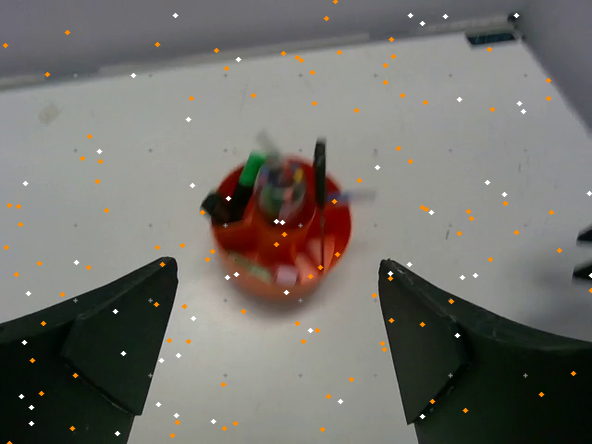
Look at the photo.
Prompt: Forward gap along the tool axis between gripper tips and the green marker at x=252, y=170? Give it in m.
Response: 0.204 meters.

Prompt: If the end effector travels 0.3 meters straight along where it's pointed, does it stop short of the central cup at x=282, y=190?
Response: No.

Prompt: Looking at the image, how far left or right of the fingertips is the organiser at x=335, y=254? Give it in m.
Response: Right 0.056 meters.

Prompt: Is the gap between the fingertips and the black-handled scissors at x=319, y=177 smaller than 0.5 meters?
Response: Yes.

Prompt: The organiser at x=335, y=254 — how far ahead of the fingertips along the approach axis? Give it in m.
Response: 0.152 meters.

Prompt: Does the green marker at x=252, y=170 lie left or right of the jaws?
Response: Left.

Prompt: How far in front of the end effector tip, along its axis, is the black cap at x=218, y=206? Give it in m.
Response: 0.162 meters.

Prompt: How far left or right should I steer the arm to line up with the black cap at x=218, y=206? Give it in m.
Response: Left 0.067 meters.

